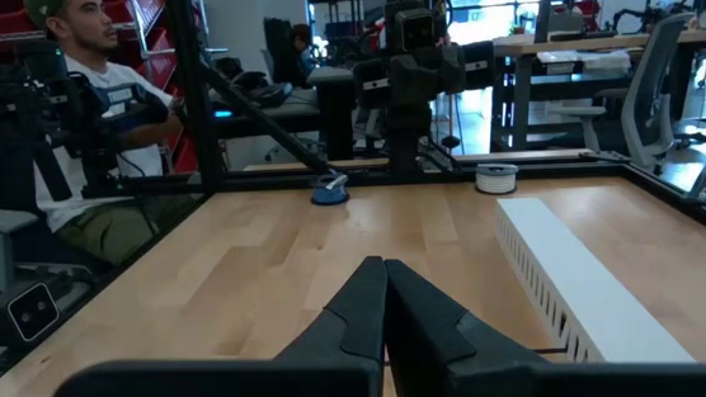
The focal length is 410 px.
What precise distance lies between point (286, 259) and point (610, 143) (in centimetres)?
212.0

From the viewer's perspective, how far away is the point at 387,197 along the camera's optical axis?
721mm

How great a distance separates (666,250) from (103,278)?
693 millimetres

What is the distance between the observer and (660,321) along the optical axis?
390mm

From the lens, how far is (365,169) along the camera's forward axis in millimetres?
798

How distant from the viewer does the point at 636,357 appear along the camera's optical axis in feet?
0.849

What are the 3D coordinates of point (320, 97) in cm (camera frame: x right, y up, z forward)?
(-8.4, 26.1, 106.3)

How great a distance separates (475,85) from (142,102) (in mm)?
658

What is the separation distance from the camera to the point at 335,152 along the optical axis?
1.098 meters

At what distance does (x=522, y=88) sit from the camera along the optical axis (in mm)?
2096

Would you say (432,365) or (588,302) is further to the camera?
(588,302)

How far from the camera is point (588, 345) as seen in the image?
282 mm

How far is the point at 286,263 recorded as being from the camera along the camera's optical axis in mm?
527

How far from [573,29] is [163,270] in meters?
2.345

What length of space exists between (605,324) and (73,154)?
851 mm

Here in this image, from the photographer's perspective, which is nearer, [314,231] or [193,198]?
[314,231]

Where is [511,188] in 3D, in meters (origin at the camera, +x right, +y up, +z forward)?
(0.266, 0.017, 0.702)

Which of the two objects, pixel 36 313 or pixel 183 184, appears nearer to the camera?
pixel 36 313

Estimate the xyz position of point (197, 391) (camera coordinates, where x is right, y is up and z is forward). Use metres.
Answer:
(-0.014, -0.017, 0.036)

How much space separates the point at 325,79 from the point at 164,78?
1.516 meters

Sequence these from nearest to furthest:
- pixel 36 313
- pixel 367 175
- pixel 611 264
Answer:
pixel 36 313 → pixel 611 264 → pixel 367 175

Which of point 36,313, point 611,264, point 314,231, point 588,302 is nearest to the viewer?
point 588,302

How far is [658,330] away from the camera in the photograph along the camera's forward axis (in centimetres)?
27.9
